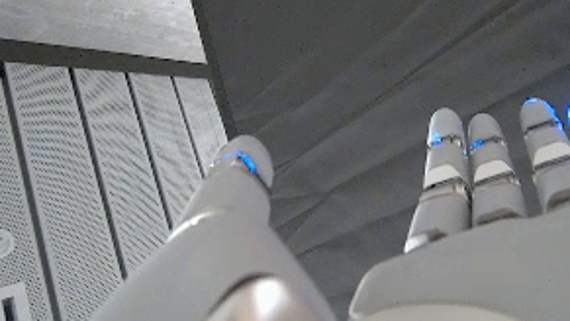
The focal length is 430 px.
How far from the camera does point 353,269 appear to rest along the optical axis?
31.16 inches

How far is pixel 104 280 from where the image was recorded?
1512mm

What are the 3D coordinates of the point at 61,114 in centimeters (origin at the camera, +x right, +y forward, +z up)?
(-70.5, 161.1, 15.1)

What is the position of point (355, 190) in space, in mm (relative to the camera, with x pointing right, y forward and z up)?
(131, 780, -49)

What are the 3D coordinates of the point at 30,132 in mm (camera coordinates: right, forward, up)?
(-750, 1528, 93)

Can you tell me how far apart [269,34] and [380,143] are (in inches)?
13.70

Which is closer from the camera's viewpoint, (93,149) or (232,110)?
(232,110)

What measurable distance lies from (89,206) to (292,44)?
97.8 centimetres

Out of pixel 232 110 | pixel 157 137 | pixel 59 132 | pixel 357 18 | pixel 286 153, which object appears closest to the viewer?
pixel 357 18

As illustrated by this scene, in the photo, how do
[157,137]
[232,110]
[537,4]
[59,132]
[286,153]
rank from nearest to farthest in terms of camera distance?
[537,4] < [286,153] < [232,110] < [59,132] < [157,137]

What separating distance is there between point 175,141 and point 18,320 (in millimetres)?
728

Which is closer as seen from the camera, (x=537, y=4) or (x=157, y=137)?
(x=537, y=4)

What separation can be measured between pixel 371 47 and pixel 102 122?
1.226m

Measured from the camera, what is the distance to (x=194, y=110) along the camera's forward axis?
1979 millimetres

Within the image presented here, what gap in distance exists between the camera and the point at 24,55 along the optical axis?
1599mm

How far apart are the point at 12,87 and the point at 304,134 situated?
3.659ft

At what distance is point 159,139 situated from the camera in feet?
5.971

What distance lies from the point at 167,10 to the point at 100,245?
0.769 meters

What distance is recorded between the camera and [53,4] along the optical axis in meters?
1.494

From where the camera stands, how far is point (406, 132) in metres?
0.698

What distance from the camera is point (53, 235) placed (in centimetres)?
146.8

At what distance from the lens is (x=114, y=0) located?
5.097ft

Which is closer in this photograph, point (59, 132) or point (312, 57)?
point (312, 57)
